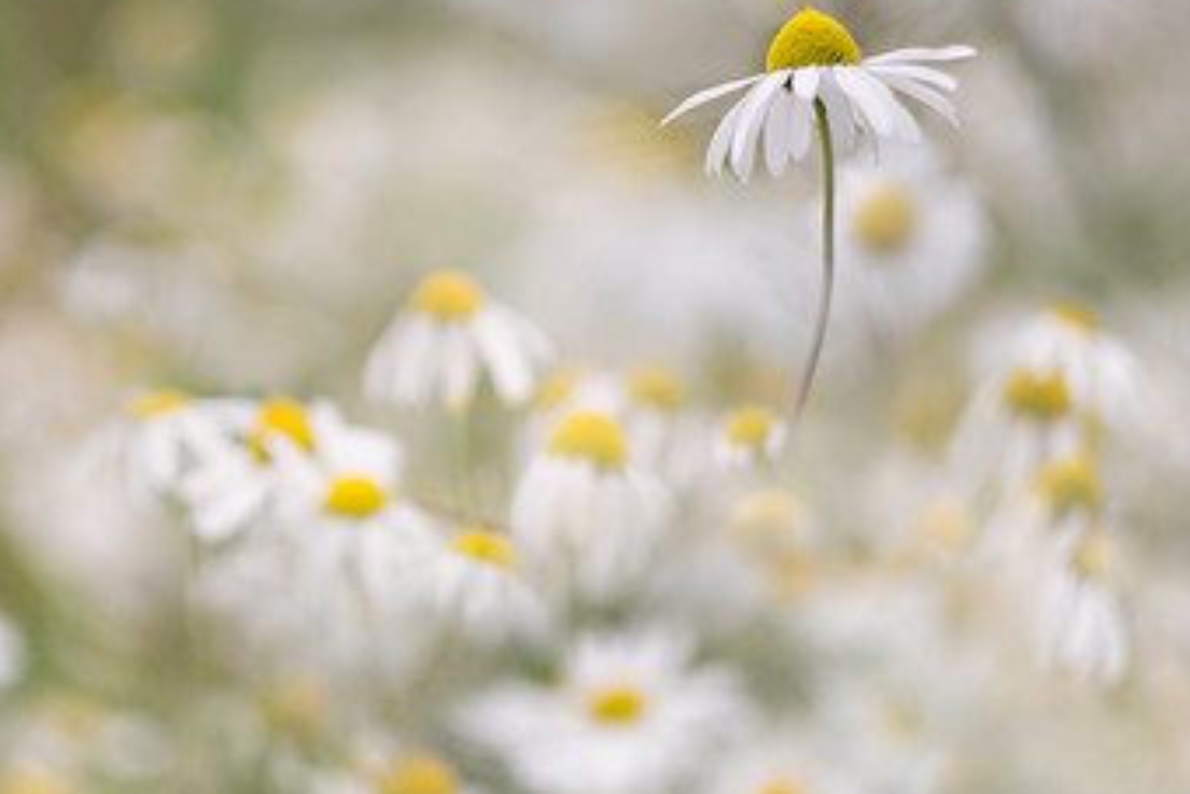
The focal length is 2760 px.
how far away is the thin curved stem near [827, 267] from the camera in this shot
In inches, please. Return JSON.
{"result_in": 8.3}
